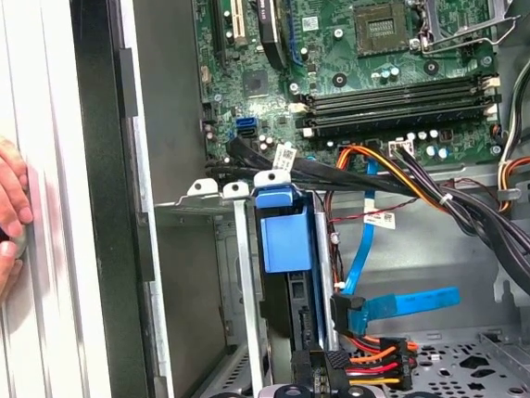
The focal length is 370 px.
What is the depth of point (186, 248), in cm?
26.2
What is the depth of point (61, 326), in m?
0.358
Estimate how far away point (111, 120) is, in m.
0.163
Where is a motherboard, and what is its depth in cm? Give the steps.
Location: (324, 76)
Edges: (201, 83), (498, 83)
Apparent span = 498 − 201 = 297 px
Physical span ≈ 24.0 cm
Distance from the camera = focal length × physical span / apparent span = 370 × 24.0 / 297 = 29.9 cm
